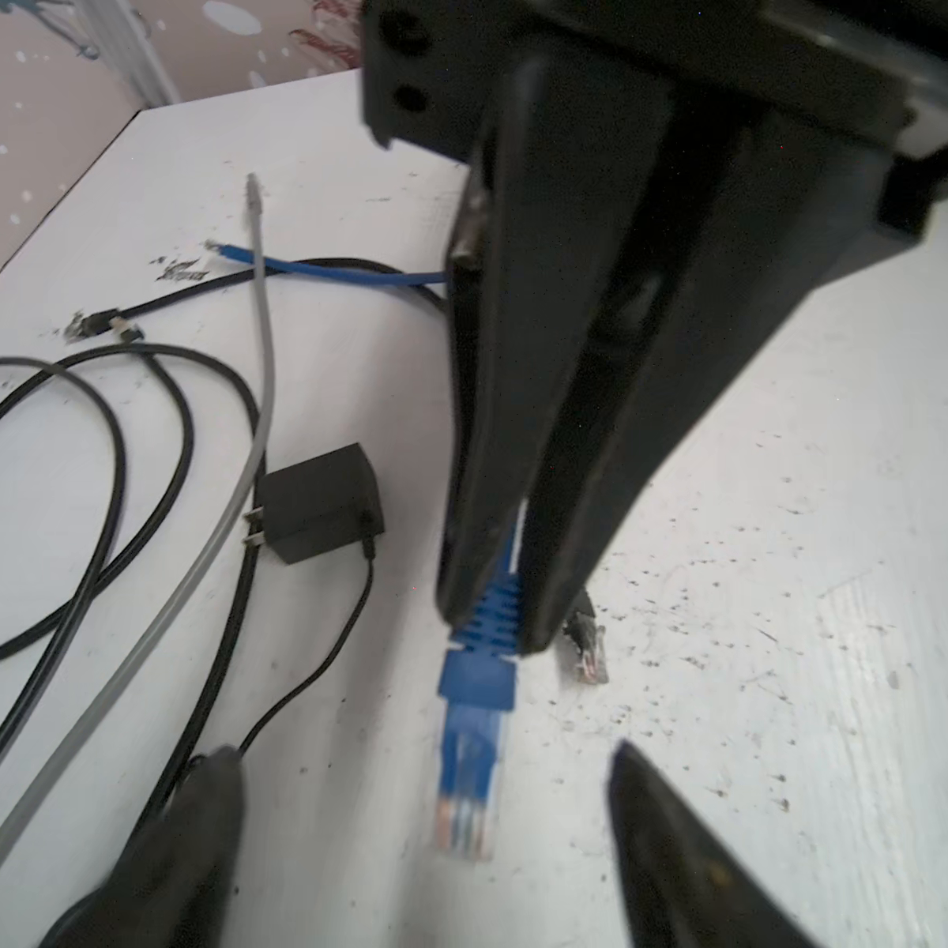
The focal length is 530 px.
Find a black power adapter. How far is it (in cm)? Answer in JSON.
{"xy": [321, 500], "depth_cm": 23.3}
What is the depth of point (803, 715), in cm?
17.2
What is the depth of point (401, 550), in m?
0.24
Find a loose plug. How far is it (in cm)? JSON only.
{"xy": [587, 652], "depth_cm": 18.8}
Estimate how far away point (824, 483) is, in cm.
21.0
